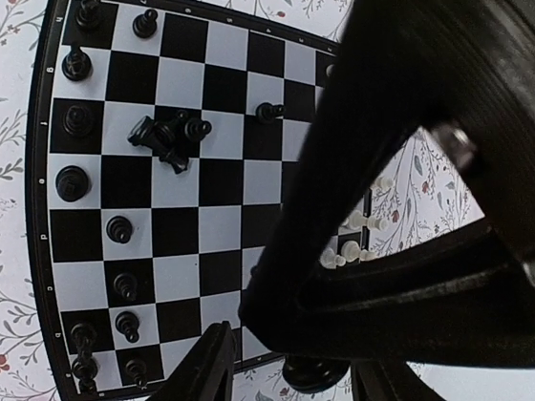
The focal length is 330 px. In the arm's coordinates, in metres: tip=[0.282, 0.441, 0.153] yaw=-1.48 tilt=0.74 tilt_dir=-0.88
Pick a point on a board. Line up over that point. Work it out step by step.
Board: at (213, 61)
Where the gripper would land: (290, 336)
Offset right in the picture ≈ 0.035 m, after correcting for the viewing angle (in raw pixels, the point is left of the landing spot)
Offset up in the picture ≈ 0.120 m
Picture right, in the arm's axes = (cos(yaw), sin(yaw)) = (cos(-1.48), sin(-1.48)) = (0.091, -0.996)
Picture up, in the arm's axes = (-sin(yaw), cos(yaw)) = (0.996, 0.091)
Move = offset right * picture right + offset up * picture up = 0.035 * (0.091, -0.996) + 0.120 * (0.996, 0.091) = (0.123, -0.024) m
Target = tip + move = (0.282, 0.441) + (0.123, -0.024) = (0.405, 0.417) m
Distance to move = sqrt(0.123^2 + (-0.024)^2) = 0.125 m
Lined up before the move (within 0.02 m)? 0.125 >= 0.02, so no
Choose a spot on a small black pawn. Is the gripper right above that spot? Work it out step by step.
Small black pawn: at (77, 62)
Where the gripper would land: (290, 336)
Offset right in the picture ≈ -0.054 m
Offset up in the picture ≈ 0.112 m
Picture right, in the arm's axes = (cos(yaw), sin(yaw)) = (cos(-1.48), sin(-1.48)) = (0.091, -0.996)
Picture up, in the arm's axes = (-sin(yaw), cos(yaw)) = (0.996, 0.091)
Move = offset right * picture right + offset up * picture up = -0.054 * (0.091, -0.996) + 0.112 * (0.996, 0.091) = (0.107, 0.064) m
Target = tip + move = (0.282, 0.441) + (0.107, 0.064) = (0.389, 0.505) m
Distance to move = sqrt(0.107^2 + 0.064^2) = 0.125 m
Lined up (within 0.02 m)? 0.125 >= 0.02, so no
